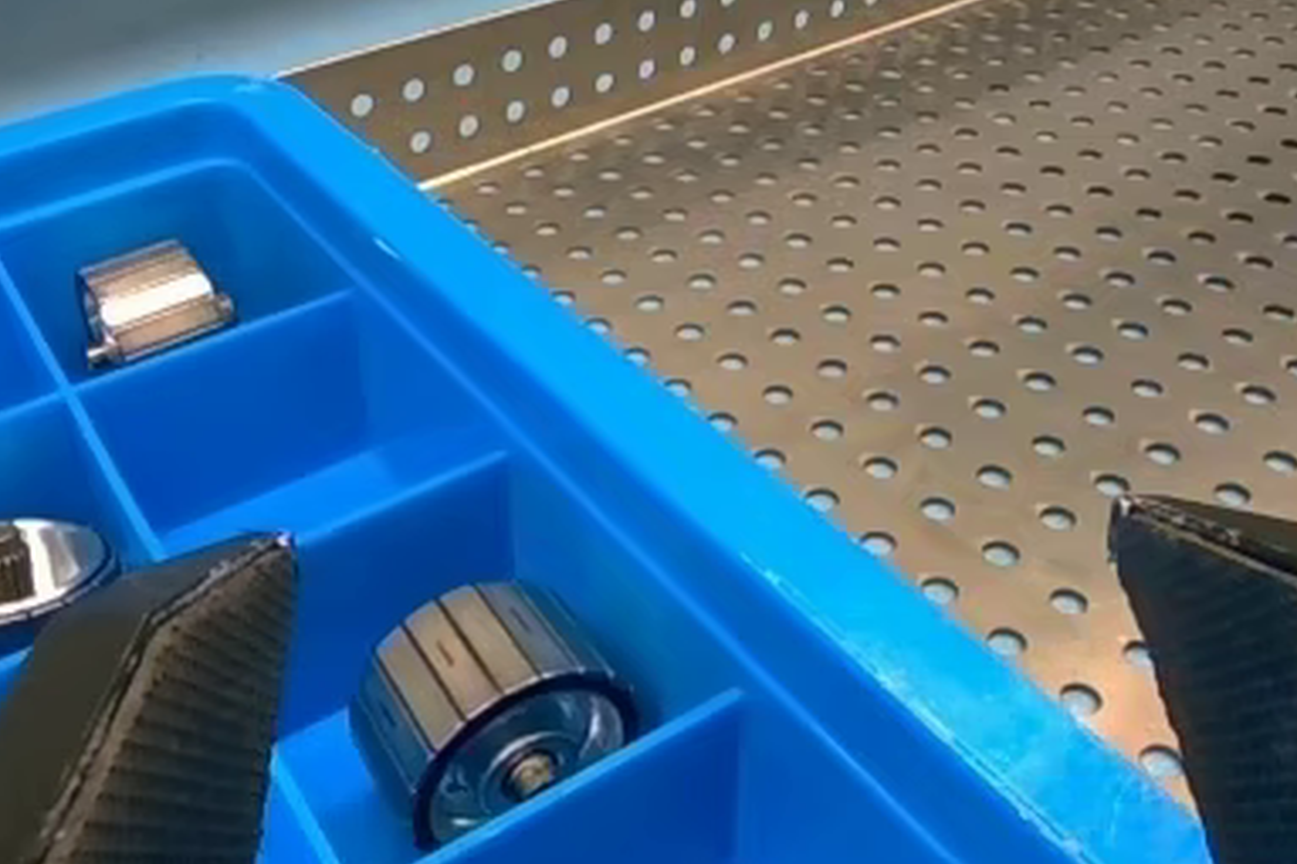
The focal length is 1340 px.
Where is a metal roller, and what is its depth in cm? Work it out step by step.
Location: (489, 699)
Opposite edges: (371, 761), (587, 641)
Apparent size = √((587 − 371)² + (761 − 641)²) = 247 px
Actual size ≈ 3.1 cm
Distance from the camera = focal length × actual size ÷ apparent size = 1340 × 3.1 ÷ 247 = 16.8 cm
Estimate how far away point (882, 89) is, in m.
0.369
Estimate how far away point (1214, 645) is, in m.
0.090
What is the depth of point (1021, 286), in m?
0.286
